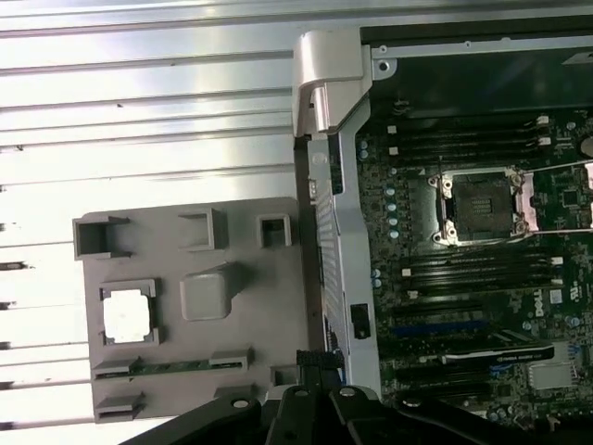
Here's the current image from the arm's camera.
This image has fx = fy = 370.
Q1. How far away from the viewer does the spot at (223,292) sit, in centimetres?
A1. The camera is 22.9 cm from the spot at (223,292).

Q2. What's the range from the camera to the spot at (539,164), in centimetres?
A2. Its depth is about 36.5 cm.

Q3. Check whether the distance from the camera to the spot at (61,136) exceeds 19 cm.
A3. yes

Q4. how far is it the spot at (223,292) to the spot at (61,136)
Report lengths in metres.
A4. 0.277 m

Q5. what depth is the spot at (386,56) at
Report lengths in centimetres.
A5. 21.2 cm, roughly.

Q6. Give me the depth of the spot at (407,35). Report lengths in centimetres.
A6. I'd say 21.1 cm.

